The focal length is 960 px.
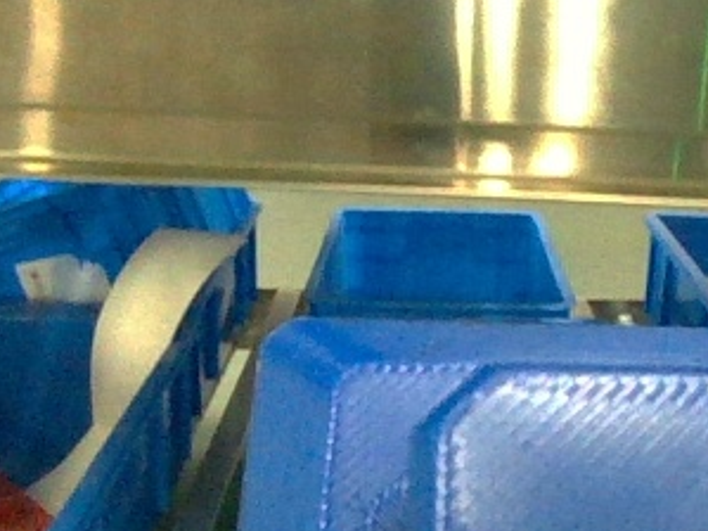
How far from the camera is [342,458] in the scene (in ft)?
0.207

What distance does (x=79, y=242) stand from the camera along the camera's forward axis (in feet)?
3.592

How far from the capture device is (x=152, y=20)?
39.2 centimetres

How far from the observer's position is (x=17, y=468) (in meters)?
1.075

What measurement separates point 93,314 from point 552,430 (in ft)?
3.450

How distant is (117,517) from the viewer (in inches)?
31.21

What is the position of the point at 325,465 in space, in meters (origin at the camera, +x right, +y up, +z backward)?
(-0.002, -0.013, -0.063)

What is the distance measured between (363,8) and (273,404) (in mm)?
337

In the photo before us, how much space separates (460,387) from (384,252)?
1429mm

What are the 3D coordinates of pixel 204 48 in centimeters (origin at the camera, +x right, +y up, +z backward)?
(-5.8, 8.6, -39.5)

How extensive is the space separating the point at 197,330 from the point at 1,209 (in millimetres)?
249

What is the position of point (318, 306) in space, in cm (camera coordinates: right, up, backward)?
(-3.8, -4.7, -106.6)

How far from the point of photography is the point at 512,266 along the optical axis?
1.476 m

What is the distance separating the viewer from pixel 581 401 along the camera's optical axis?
0.206ft

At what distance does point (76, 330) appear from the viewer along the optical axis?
1055 mm

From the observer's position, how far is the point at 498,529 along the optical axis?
5.9cm
